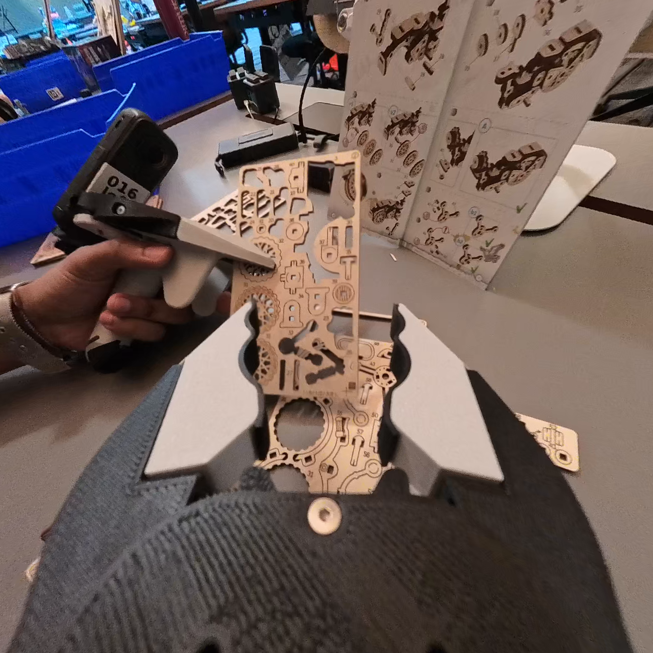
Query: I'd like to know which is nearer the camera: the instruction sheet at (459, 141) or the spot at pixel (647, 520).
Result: the spot at pixel (647, 520)
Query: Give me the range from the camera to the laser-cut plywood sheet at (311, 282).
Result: ~18.0 centimetres
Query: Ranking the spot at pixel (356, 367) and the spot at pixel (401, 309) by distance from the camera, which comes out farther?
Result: the spot at pixel (356, 367)
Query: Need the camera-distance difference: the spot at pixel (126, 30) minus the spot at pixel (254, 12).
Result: ~105.8 centimetres
